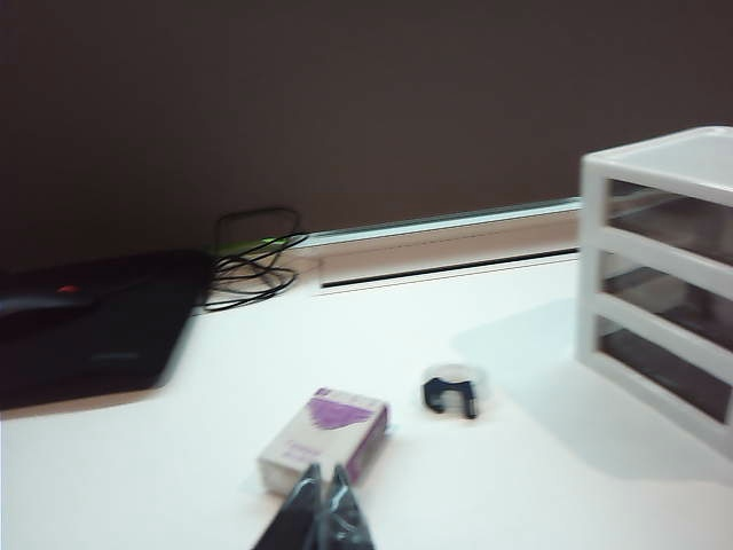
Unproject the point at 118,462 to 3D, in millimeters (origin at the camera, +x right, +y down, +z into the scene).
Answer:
(-174, 126, 353)

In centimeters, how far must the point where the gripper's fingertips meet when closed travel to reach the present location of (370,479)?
24.0

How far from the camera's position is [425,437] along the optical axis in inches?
13.64

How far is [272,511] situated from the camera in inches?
11.96

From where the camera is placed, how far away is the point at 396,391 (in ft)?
1.295

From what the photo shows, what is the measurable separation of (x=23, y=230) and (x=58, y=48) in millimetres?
220

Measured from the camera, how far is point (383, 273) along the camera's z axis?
592mm

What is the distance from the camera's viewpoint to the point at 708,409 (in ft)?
1.030

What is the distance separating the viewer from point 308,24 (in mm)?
559

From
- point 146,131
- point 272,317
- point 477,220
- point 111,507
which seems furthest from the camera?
point 477,220

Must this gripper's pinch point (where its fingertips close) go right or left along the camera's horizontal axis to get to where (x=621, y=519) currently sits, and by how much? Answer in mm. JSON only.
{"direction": "right", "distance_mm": 139}

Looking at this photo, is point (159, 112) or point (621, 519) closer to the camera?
point (621, 519)

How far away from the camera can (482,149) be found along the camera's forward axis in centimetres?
64.6

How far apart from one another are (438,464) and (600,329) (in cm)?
15.8

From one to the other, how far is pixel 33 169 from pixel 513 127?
0.562 m

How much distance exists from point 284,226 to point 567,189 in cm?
37.2

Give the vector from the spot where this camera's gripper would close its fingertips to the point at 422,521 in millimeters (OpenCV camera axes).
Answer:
(35, 97, 193)

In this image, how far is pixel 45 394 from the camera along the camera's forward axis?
16.45 inches

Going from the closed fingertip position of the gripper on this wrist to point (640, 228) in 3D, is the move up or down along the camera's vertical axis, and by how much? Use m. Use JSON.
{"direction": "up", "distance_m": 0.068}

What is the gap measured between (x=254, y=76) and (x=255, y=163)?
0.098 meters

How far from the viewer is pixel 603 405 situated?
0.358 meters

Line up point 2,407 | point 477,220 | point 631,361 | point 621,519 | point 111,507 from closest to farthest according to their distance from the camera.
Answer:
point 621,519 → point 111,507 → point 631,361 → point 2,407 → point 477,220

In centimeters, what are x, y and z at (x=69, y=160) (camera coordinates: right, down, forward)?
(-35.0, -13.2, 59.6)

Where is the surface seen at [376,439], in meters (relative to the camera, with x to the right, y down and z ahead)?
(0.000, 0.104, 0.332)

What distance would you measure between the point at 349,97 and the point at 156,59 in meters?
0.210

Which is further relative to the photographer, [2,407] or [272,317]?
[272,317]

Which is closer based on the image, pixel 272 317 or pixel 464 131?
pixel 272 317
